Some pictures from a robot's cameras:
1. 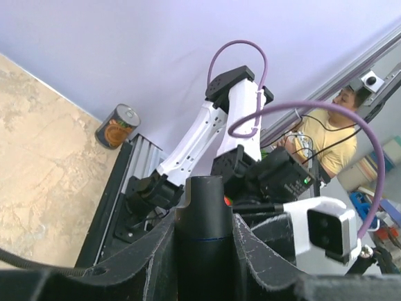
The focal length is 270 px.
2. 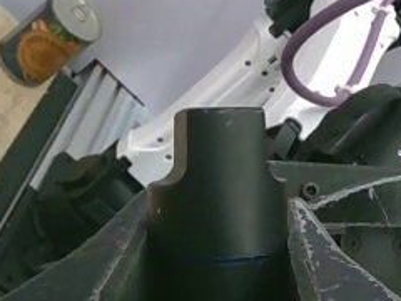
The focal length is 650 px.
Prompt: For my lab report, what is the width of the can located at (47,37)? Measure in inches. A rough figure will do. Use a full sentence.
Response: Width-wise, the can located at (47,37) comes in at 3 inches.

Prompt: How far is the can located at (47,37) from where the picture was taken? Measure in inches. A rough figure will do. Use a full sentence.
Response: The distance from the camera to the can located at (47,37) is 30 inches.

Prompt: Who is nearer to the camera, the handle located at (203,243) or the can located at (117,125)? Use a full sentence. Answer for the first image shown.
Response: In the depth comparison of the handle located at (203,243) and the can located at (117,125), the closer one is the handle.

